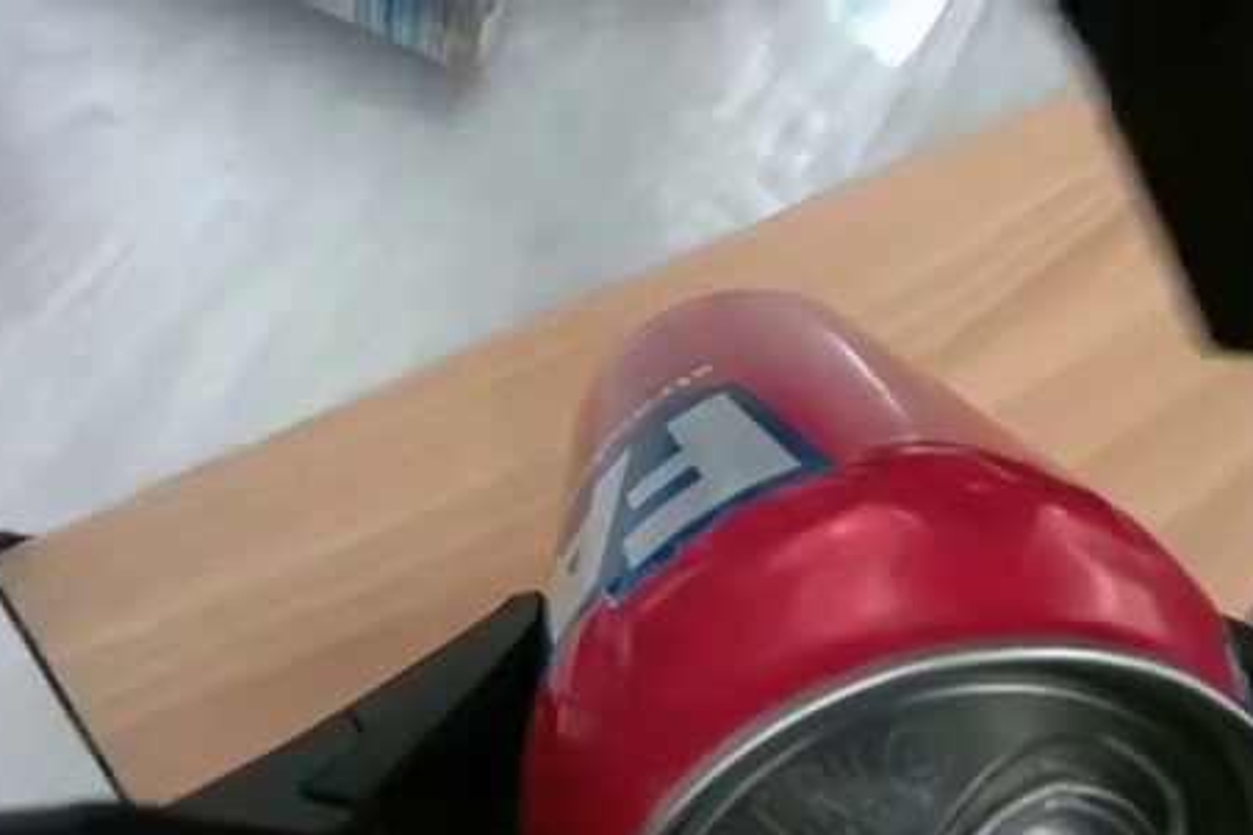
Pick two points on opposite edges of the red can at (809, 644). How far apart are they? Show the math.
Actual size ≈ 5.3 cm
Endpoints: (553, 644), (1226, 644)
Size in pixels = 1226 - 553 = 673 px
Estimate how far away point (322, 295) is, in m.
0.266
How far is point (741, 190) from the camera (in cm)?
32.0
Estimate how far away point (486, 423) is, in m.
0.231
